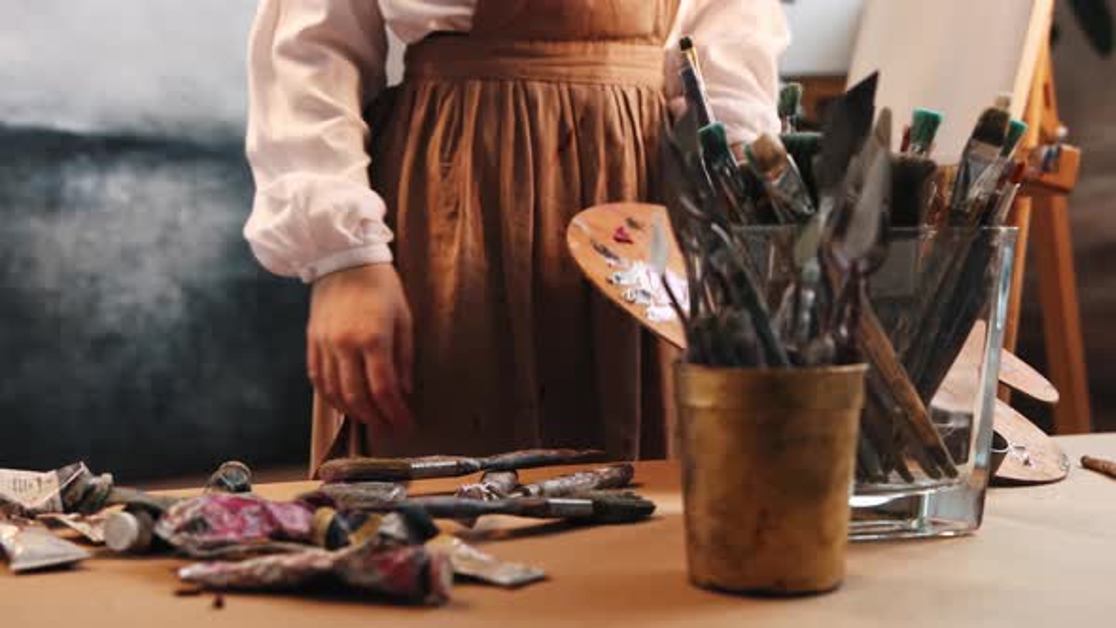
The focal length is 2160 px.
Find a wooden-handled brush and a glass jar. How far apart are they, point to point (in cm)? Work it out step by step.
Wooden-handled brush: at (536, 507), depth ~ 139.0 cm
Glass jar: at (939, 367), depth ~ 139.8 cm
Offset across the image ~ 27.6 cm
Depth offset = 139.8 - 139.0 = 0.8 cm
Distance = sqrt(offset across the image**2 + depth offset**2) = sqrt(27.6**2 + 0.8**2) = 27.6 cm
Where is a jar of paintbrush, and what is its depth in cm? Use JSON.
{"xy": [767, 350], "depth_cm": 122.7}
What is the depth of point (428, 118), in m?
2.089
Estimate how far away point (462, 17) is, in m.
2.070
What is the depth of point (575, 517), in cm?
140.5
